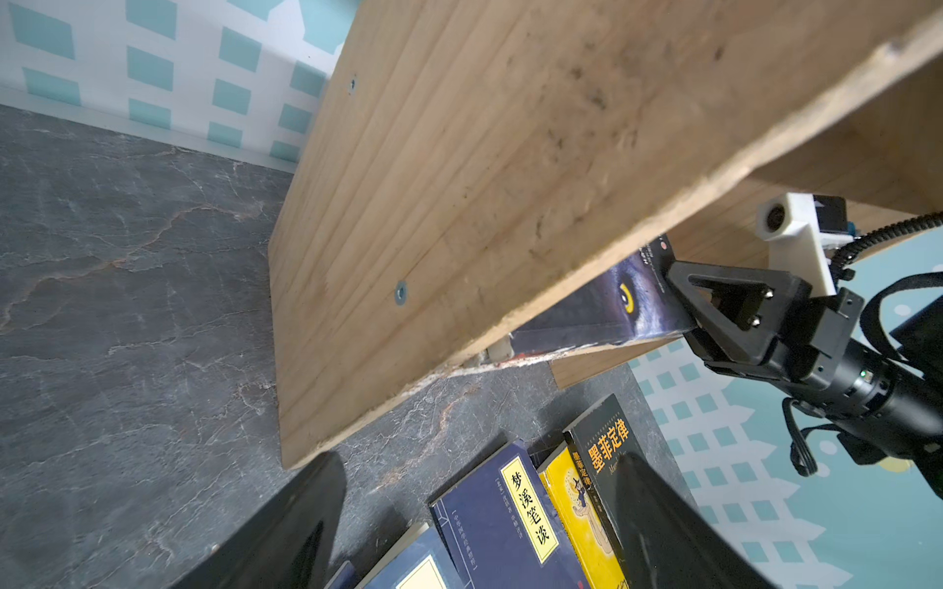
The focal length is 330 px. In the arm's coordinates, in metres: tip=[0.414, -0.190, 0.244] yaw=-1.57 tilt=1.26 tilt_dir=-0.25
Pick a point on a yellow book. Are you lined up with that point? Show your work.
Yellow book: at (558, 469)
Going straight down, the gripper lands at: (273, 546)
Offset right in the picture ≈ 0.284 m
Offset up in the picture ≈ 0.079 m
Picture right, in the arm's axes = (cos(yaw), sin(yaw)) = (cos(-1.57), sin(-1.57)) = (0.001, -1.000)
Picture up, in the arm's axes = (-sin(yaw), cos(yaw)) = (1.000, 0.001)
Move = offset right × picture right + offset up × picture up = 0.284 × (0.001, -1.000) + 0.079 × (1.000, 0.001) = (0.079, -0.284) m
Goal = tip + move = (0.414, -0.190) + (0.079, -0.284) = (0.493, -0.474) m
Distance to move = √(0.079² + (-0.284)²) = 0.295 m
Lined up (within 0.02 m)? 0.295 ≥ 0.02, so no
